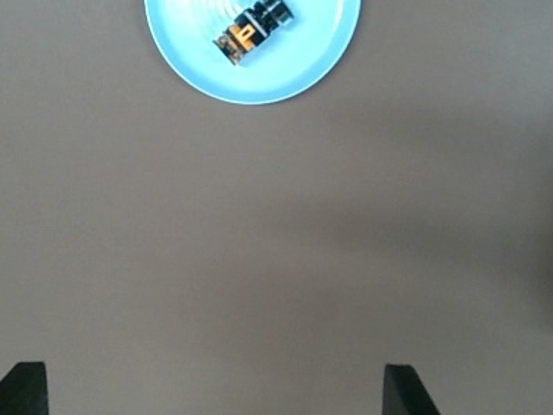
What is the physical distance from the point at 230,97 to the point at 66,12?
0.168m

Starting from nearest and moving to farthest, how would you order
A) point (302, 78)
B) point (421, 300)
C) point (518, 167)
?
point (302, 78), point (518, 167), point (421, 300)

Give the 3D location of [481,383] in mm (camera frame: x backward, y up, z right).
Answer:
(-606, -181, 212)

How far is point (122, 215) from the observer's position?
555 millimetres

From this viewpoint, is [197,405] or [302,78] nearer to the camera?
[302,78]

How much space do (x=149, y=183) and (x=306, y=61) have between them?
189 mm

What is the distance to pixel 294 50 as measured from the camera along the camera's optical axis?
0.503 meters

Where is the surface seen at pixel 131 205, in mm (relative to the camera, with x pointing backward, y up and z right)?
(-552, 2, -142)

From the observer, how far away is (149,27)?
1.656 feet

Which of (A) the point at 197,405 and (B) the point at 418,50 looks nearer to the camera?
(B) the point at 418,50

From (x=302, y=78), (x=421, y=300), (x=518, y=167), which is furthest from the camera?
(x=421, y=300)

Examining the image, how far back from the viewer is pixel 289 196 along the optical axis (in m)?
0.549

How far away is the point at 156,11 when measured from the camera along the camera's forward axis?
489 millimetres

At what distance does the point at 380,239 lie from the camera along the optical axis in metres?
0.561

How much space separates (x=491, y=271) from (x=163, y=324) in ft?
1.091

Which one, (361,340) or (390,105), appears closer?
(390,105)

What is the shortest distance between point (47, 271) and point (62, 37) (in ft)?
0.765

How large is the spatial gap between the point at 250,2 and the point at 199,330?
1.072 feet

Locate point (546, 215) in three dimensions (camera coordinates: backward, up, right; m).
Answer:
(-0.554, -0.007, 0.257)

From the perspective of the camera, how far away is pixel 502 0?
0.497 metres

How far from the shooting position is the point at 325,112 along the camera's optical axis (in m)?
0.526

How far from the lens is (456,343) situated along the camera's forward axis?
0.594m

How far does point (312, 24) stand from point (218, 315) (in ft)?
0.984
